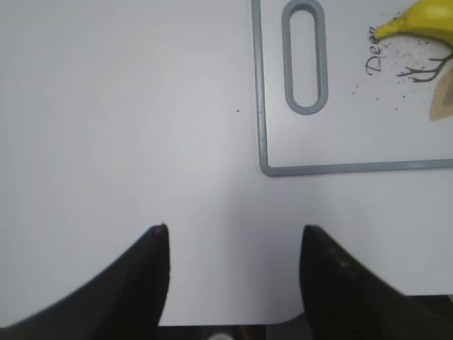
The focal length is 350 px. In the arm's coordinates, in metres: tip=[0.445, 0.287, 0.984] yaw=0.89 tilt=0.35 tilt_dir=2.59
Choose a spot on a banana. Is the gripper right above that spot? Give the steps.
Banana: pixel (428, 18)
Going straight down, the gripper lands at: (241, 189)
Offset right in the image ≈ 0.158 m
Offset up in the image ≈ 0.154 m
Image right, in the arm's axes = (cos(yaw), sin(yaw)) = (cos(0.89), sin(0.89)) = (0.629, 0.777)
Image up, in the arm's axes = (-sin(yaw), cos(yaw)) = (-0.777, 0.629)
Move = offset right × image right + offset up × image up = 0.158 × (0.629, 0.777) + 0.154 × (-0.777, 0.629) = (-0.020, 0.220) m
Target = tip + move = (0.445, 0.287) + (-0.020, 0.220) = (0.425, 0.507) m
Length of the move = √((-0.020)² + 0.220²) = 0.221 m
Lined up (within 0.02 m)? 0.221 ≥ 0.02, so no
